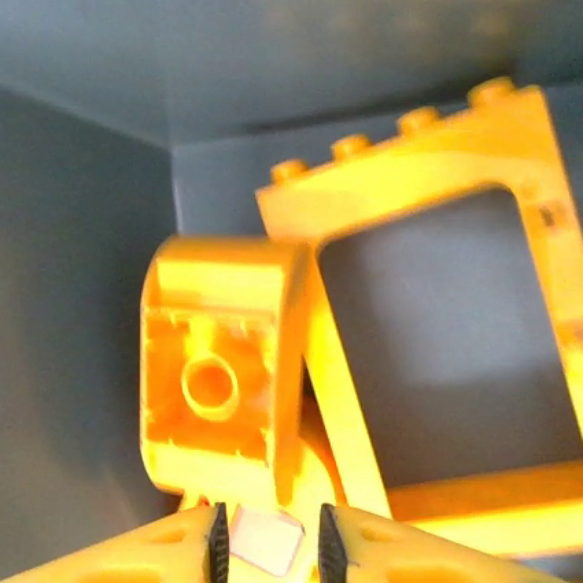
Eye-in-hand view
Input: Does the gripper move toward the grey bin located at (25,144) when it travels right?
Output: no
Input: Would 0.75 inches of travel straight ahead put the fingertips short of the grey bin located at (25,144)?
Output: yes
